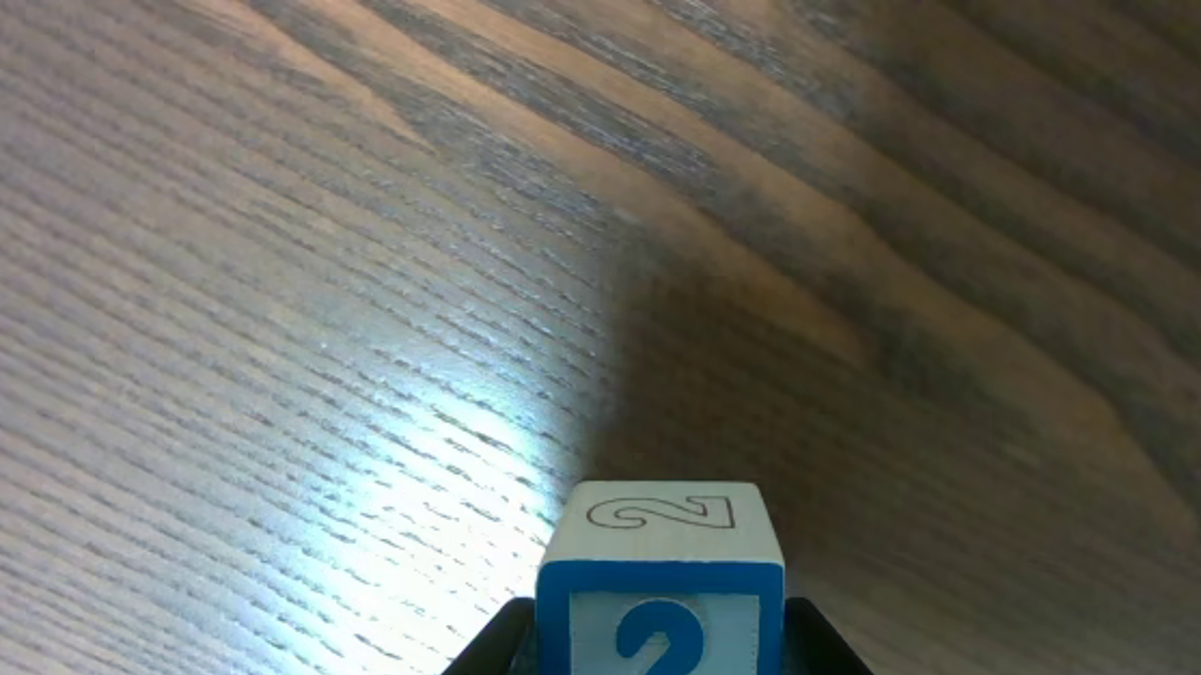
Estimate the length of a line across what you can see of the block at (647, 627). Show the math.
True size ~ 2.9 cm
Edges: (537, 627), (781, 627)
Size in pixels = 781 - 537 = 244 px
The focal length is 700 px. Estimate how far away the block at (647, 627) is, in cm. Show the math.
Distance from the camera = focal length * true size / size in pixels = 700 * 2.9 / 244 = 8.3 cm
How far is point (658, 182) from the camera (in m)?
0.103
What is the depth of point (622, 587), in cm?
8.2
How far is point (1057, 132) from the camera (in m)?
0.100
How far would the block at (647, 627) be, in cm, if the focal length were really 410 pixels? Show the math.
Distance from the camera = focal length * true size / size in pixels = 410 * 2.9 / 244 = 4.9 cm
